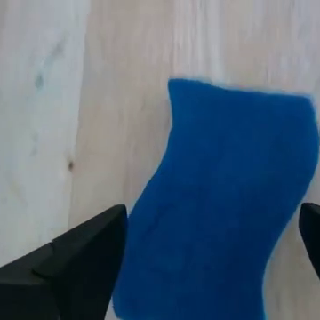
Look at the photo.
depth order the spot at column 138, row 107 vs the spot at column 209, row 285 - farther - The spot at column 138, row 107
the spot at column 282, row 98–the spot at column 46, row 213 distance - 12.5 cm
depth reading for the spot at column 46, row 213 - 14.3 cm
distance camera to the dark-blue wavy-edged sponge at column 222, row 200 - 12.7 cm
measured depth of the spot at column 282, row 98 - 13.1 cm
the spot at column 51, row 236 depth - 14.1 cm
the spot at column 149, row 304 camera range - 12.5 cm
